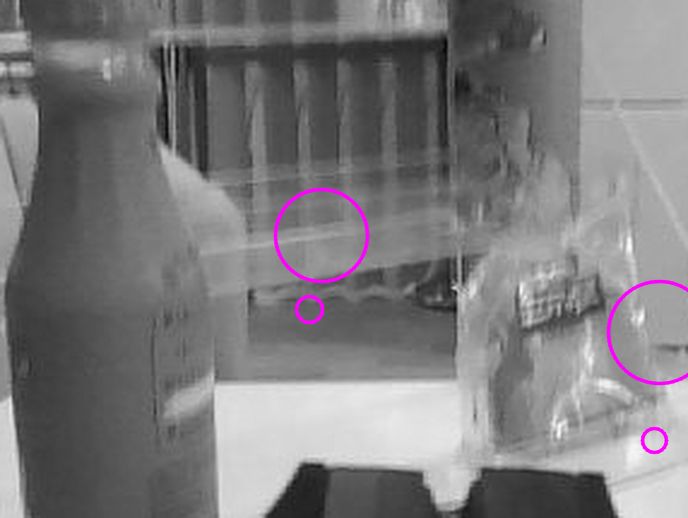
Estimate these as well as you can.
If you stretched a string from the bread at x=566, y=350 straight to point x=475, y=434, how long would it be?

approx. 5.5 cm

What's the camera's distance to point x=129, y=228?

approx. 37.9 cm

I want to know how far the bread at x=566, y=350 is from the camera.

approx. 51.4 cm

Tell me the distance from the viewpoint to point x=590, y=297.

approx. 52.4 cm

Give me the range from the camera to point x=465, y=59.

approx. 55.2 cm

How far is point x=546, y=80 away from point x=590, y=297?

approx. 10.2 cm

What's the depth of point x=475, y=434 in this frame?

approx. 51.7 cm

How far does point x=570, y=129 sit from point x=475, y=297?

approx. 9.8 cm

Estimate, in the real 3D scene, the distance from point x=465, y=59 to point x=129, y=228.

approx. 22.9 cm

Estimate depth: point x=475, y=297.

approx. 52.1 cm

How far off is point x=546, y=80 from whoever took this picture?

approx. 53.9 cm

